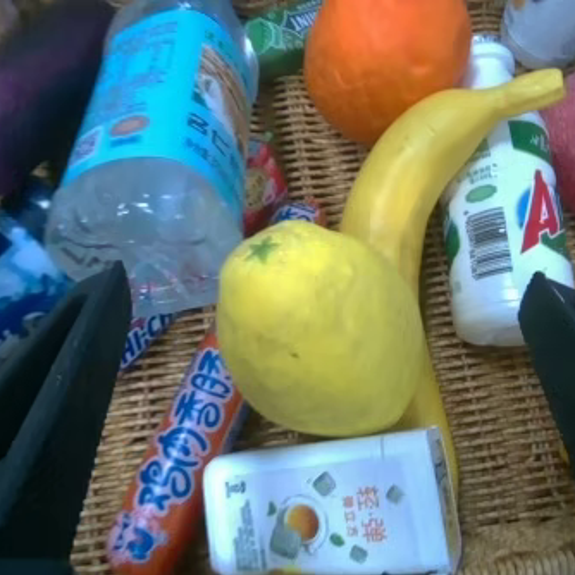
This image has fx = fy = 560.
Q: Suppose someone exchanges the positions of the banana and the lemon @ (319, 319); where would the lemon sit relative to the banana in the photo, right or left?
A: right
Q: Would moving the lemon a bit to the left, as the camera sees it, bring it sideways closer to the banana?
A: no
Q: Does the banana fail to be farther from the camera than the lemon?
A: no
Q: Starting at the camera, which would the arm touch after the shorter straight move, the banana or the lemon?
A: the lemon
